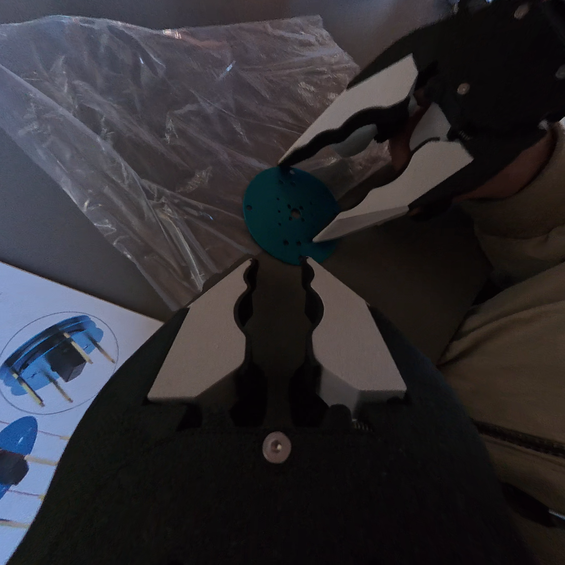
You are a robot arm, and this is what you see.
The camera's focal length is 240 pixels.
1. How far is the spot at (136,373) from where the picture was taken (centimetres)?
~6.9 cm
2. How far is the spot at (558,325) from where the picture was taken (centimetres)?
~14.7 cm
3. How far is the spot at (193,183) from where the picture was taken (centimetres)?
~16.1 cm
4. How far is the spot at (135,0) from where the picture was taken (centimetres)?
~18.6 cm
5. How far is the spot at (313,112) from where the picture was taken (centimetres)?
~21.8 cm
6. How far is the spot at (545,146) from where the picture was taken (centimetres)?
~16.0 cm
